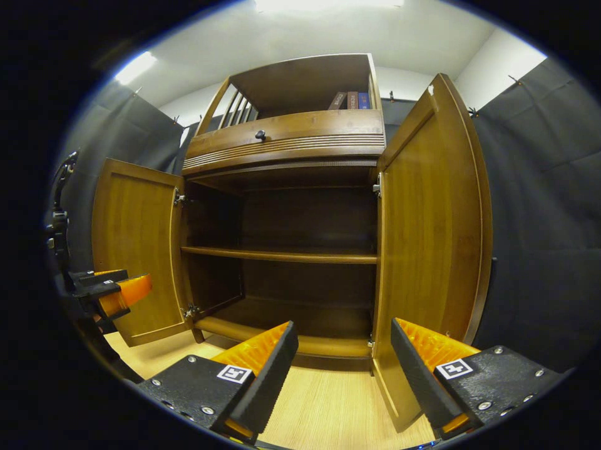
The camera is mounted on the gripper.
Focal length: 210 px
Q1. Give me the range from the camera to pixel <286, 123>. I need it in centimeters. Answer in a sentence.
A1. The depth of pixel <286, 123> is 43.1 centimeters.

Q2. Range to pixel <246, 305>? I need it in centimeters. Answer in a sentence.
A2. Pixel <246, 305> lies at roughly 69.6 centimeters from the camera.

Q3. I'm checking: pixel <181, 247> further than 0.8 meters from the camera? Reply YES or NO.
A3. NO.

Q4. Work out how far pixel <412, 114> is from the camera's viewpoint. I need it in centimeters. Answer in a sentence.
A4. Seen from the camera, pixel <412, 114> lies at a depth of 17.8 centimeters.

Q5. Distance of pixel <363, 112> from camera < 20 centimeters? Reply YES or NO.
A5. NO.

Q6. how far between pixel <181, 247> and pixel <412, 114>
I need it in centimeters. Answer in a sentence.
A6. Pixel <412, 114> lies at a distance from pixel <181, 247> of about 62.4 centimeters.

